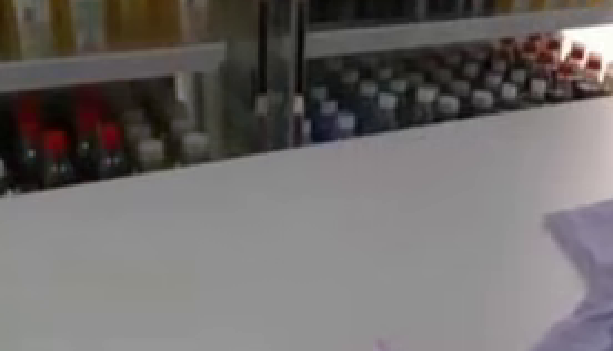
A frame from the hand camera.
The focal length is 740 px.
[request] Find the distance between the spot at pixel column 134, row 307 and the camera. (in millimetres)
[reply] around 411 millimetres
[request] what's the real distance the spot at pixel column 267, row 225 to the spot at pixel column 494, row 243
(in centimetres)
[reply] around 15.5 centimetres
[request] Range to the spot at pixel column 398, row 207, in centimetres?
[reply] around 53.0 centimetres
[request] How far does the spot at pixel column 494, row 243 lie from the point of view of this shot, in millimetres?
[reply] around 493 millimetres
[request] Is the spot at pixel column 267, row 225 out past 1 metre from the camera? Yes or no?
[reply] no
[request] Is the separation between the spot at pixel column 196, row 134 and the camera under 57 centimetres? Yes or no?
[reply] no
